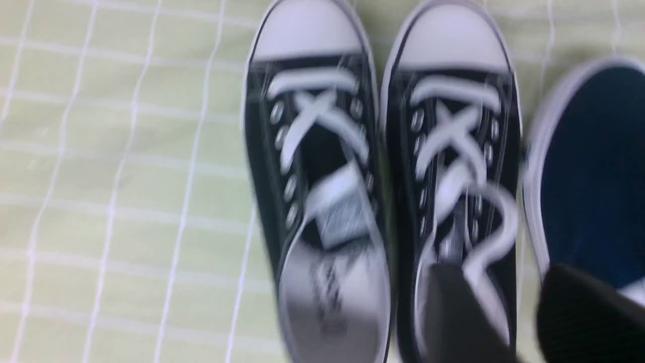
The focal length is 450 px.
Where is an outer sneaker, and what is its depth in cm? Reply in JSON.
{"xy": [310, 111], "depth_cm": 26.2}
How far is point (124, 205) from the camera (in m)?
0.328
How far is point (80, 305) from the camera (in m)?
0.316
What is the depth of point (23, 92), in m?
0.344
